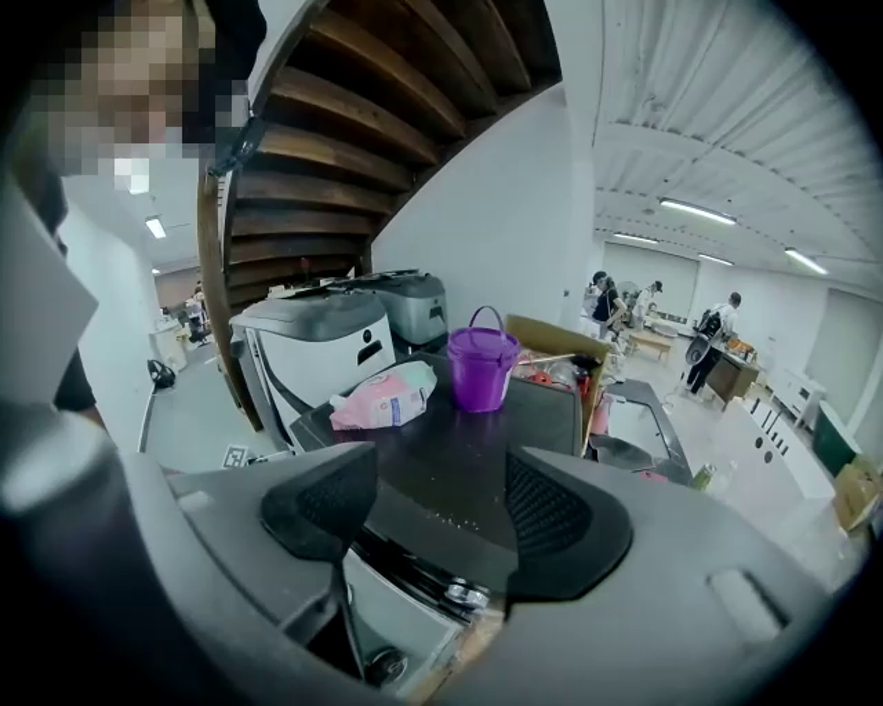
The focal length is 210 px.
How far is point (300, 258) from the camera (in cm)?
152.4
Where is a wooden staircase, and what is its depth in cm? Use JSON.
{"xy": [360, 160], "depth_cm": 94.0}
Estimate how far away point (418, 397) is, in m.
0.469
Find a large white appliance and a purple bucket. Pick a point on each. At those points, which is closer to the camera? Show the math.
Large white appliance: pixel (305, 346), depth ~ 58.5 cm
Purple bucket: pixel (483, 356), depth ~ 41.3 cm
Compare the depths: 41.3 < 58.5
Closer: purple bucket
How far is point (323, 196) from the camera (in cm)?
102.5
